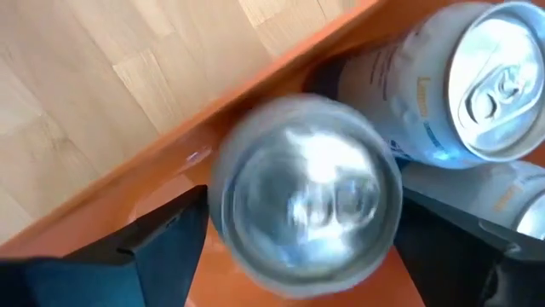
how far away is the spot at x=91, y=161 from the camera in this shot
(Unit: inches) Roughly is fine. 7 in
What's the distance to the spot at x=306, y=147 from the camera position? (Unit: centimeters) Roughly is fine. 8 cm
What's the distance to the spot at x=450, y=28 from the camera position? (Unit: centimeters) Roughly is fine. 9 cm
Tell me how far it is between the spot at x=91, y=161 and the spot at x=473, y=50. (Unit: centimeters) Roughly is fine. 21 cm
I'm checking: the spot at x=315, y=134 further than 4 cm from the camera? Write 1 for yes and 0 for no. 1
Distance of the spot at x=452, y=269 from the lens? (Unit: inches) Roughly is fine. 3 in
